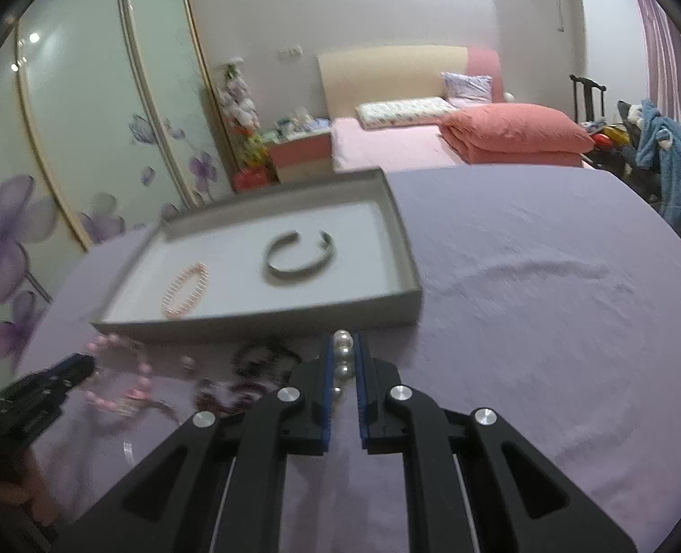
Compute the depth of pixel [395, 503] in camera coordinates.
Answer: It's about 10.1 centimeters away.
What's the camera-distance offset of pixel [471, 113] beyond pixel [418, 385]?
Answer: Pixel [471, 113] is farther by 81.3 centimeters.
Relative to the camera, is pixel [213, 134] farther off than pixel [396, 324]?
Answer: Yes
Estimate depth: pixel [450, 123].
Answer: I'd say 115.2 centimeters.
